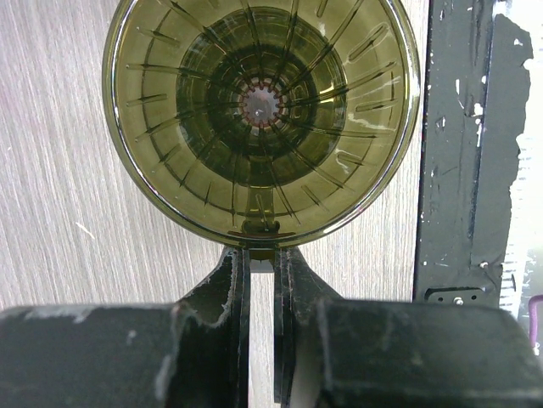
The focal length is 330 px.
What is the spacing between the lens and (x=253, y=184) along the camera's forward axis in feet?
0.53

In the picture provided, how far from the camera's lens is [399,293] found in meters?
0.40

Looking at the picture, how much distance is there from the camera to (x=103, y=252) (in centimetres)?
37.5

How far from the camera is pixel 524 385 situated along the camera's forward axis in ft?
0.10

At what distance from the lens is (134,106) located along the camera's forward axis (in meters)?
0.12

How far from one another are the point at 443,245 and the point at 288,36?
325 millimetres

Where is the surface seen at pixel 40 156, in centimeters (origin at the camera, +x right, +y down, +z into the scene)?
(-24.4, -5.2, 34.7)

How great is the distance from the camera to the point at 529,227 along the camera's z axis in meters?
0.38

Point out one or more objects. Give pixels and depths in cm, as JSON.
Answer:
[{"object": "empty dripper", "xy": [261, 118], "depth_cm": 18.2}]

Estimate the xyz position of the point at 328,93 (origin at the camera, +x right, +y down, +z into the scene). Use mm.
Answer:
(26, -51, 153)

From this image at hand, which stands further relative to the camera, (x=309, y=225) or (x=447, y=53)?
(x=447, y=53)

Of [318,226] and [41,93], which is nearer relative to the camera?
[318,226]

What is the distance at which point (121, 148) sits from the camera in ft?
0.36

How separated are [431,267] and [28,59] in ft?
1.58

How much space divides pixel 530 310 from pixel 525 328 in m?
0.03

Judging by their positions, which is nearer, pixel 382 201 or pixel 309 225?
pixel 309 225

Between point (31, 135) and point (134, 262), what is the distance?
0.555ft

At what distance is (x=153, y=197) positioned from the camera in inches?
4.44
